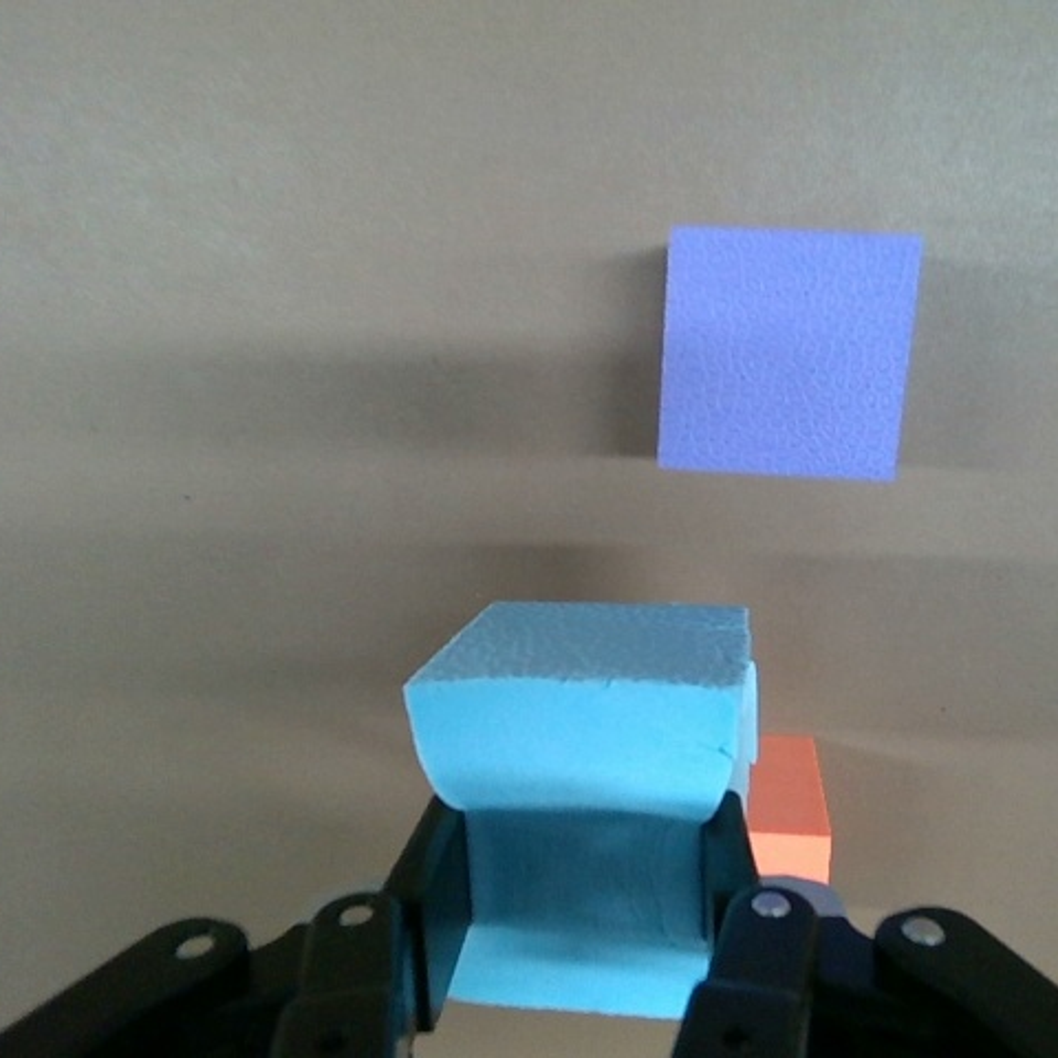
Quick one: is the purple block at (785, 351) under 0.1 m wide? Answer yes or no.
yes

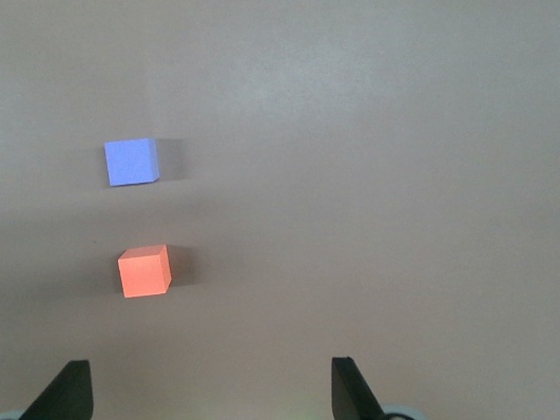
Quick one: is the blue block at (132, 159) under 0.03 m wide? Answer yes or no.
no

